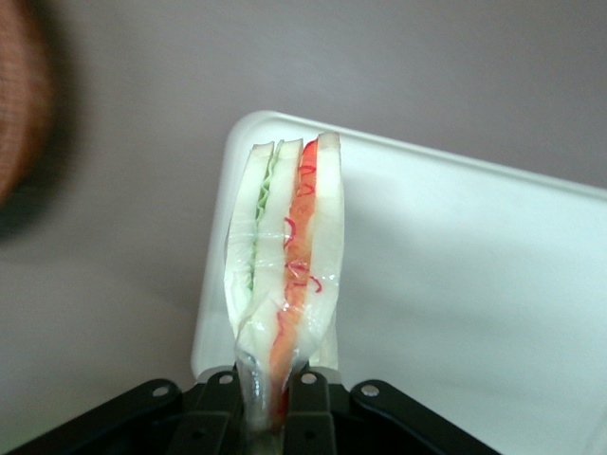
Q: Is the surface at x=171, y=359 nearer than 20 inches to the camera or not? Write 1 for yes and 0 for no.
A: 1
Q: How far off is the sandwich at x=289, y=255 from whoever took this picture? Reply in plain English.
A: Seen from the camera, the sandwich at x=289, y=255 lies at a depth of 5.6 inches.
Q: Quick one: depth of the surface at x=219, y=408? Reply in plain English.
A: Looking through the camera, the surface at x=219, y=408 is about 4.0 inches away.
Q: need distance the surface at x=370, y=205 to the surface at x=253, y=83
Reply in plain English.
A: distance from the surface at x=370, y=205 to the surface at x=253, y=83 is roughly 5.3 inches
Q: Which of these two is further from the camera: the surface at x=245, y=50, the surface at x=216, y=336? Reply in plain English.
A: Of the surface at x=245, y=50 and the surface at x=216, y=336, the one with the larger depth is the surface at x=216, y=336.
